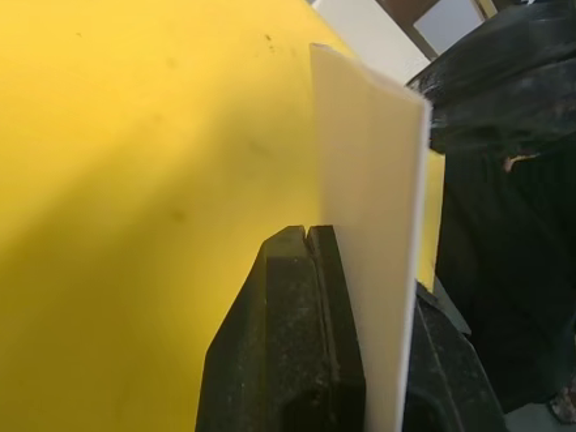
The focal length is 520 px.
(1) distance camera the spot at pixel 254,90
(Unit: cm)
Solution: 25.7
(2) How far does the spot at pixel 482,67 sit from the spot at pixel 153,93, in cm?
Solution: 13.4
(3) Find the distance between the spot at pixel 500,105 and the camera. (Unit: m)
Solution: 0.112
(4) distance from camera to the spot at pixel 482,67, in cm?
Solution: 11.1
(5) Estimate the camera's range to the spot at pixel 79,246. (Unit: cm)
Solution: 14.5
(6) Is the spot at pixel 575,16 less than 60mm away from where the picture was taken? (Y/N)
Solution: N
